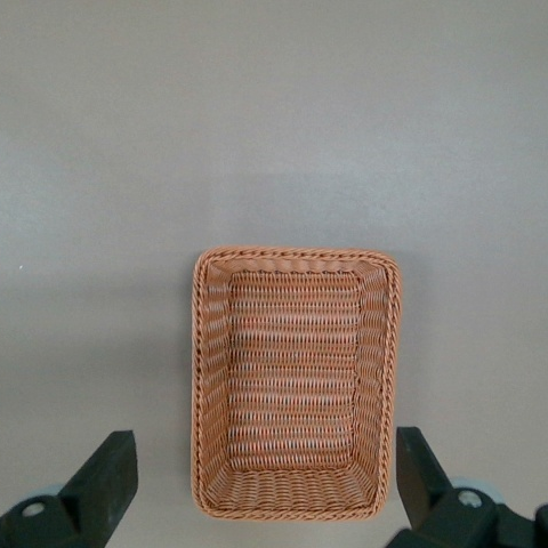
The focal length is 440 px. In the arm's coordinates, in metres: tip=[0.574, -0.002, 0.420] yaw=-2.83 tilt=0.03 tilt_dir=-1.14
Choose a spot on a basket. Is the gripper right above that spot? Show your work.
Basket: pixel (295, 325)
Where the gripper would land: (286, 292)
Gap right in the picture ≈ 0.011 m
Gap up in the picture ≈ -0.044 m
Picture right, in the arm's axes = (cos(yaw), sin(yaw)) = (cos(-2.83), sin(-2.83)) = (-0.952, -0.307)
Picture up, in the arm's axes = (-sin(yaw), cos(yaw)) = (0.307, -0.952)
Move = gap right × picture right + gap up × picture up = 0.011 × (-0.952, -0.307) + (-0.044) × (0.307, -0.952) = (-0.024, 0.039) m
Target = tip + move = (0.574, -0.002) + (-0.024, 0.039) = (0.550, 0.037) m
Length of the move = √((-0.024)² + 0.039²) = 0.046 m
Lined up (within 0.02 m)? 0.046 ≥ 0.02, so no
